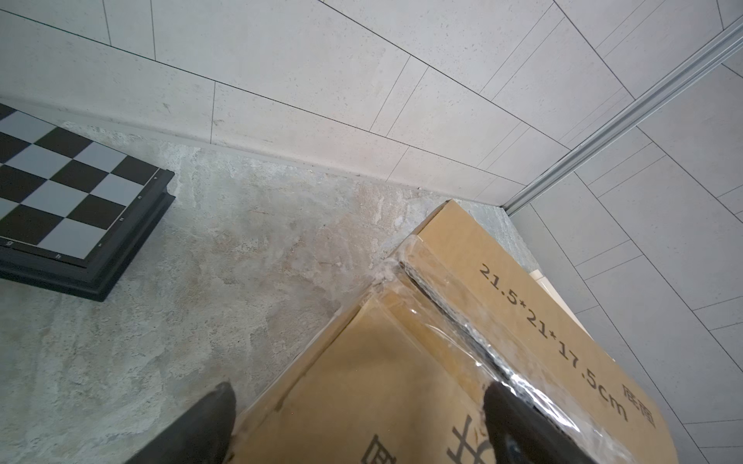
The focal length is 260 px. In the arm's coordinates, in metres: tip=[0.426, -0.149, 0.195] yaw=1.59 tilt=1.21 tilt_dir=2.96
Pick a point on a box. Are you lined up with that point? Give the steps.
Box: pixel (452, 323)
Spot straight below the gripper: (354, 397)
Offset right in the image ≈ 0.053 m
Offset up in the image ≈ 0.035 m
Image right, in the arm's axes = (cos(yaw), sin(yaw)) = (cos(1.59), sin(1.59)) = (-0.019, 1.000)
Image up, in the arm's axes = (-sin(yaw), cos(yaw)) = (-1.000, -0.019)
Move = offset right × image right + offset up × image up = 0.053 × (-0.019, 1.000) + 0.035 × (-1.000, -0.019) = (-0.036, 0.052) m
New position = tip + move = (0.426, -0.149) + (-0.036, 0.052) = (0.390, -0.097) m
Distance to move = √((-0.036)² + 0.052²) = 0.063 m
Lined up (within 0.02 m)? 0.063 ≥ 0.02, so no
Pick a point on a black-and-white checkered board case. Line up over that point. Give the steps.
Black-and-white checkered board case: pixel (86, 200)
Spot straight below the gripper: (354, 397)
Offset right in the image ≈ -0.185 m
Offset up in the image ≈ 0.150 m
Image right, in the arm's axes = (cos(yaw), sin(yaw)) = (cos(1.59), sin(1.59)) = (-0.019, 1.000)
Image up, in the arm's axes = (-sin(yaw), cos(yaw)) = (-1.000, -0.019)
Move = offset right × image right + offset up × image up = -0.185 × (-0.019, 1.000) + 0.150 × (-1.000, -0.019) = (-0.146, -0.188) m
New position = tip + move = (0.426, -0.149) + (-0.146, -0.188) = (0.280, -0.337) m
Distance to move = √((-0.146)² + (-0.188)²) = 0.238 m
Lined up before moving (within 0.02 m)? 0.238 ≥ 0.02, so no
